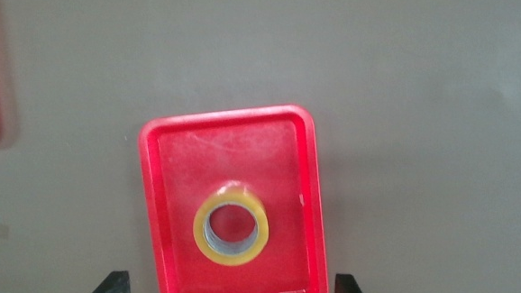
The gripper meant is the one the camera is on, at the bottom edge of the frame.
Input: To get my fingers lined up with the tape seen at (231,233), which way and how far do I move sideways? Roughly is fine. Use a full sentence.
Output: The lateral move that lines the hand up with the tape seen at (231,233) is 0.03m left.
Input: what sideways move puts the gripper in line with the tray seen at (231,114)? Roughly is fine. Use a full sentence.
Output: The lateral offset of the tray seen at (231,114) from the gripper fingertips is 0.03m left.
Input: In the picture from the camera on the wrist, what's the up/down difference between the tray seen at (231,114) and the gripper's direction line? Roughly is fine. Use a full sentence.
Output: The vertical component of the tray seen at (231,114)'s offset from the gripper axis, in the wrist image, is 0.08m up.
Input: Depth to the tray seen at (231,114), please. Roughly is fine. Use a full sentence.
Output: The depth at the tray seen at (231,114) is 0.53m.
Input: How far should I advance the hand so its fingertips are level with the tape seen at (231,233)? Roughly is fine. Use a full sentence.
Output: Along where the gripper points, the separation between its tips and the tape seen at (231,233) is 0.40m.
